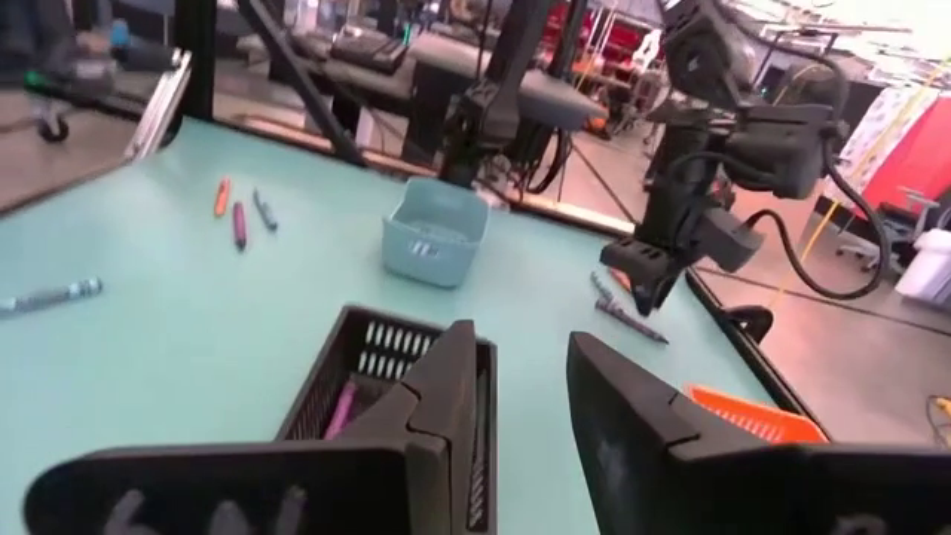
Horizontal move in the image needed to bring the orange bin seen at [774, 424] to the blue crayon seen at [40, 299]: left.
In image terms, the vertical direction the orange bin seen at [774, 424] must move to reach the blue crayon seen at [40, 299] is up.
